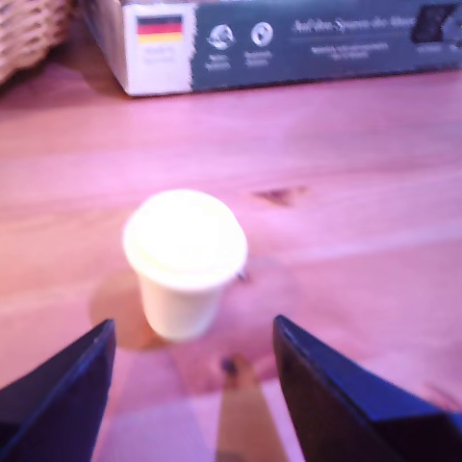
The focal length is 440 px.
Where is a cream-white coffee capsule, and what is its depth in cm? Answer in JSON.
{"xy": [184, 255], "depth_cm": 12.7}
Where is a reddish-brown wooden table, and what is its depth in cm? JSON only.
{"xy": [364, 192], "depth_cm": 22.1}
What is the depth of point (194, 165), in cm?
23.3
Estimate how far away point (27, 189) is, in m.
0.212
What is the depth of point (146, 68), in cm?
26.8
